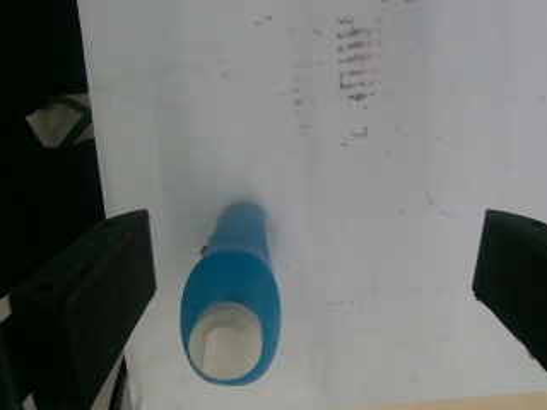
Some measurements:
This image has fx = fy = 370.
From the camera, how far is the spot at pixel (161,369)?
roughly 14.6in
Range to the spot at pixel (311,93)?
roughly 13.1in
Work out which of the spot at pixel (236,311) and the spot at pixel (258,147) is closer to the camera.
the spot at pixel (236,311)
The spot at pixel (537,161) nearer to the lens than the spot at pixel (7,204)?
yes
Please tell me the depth of the spot at pixel (457,265) as seen from the camera.
roughly 14.2in
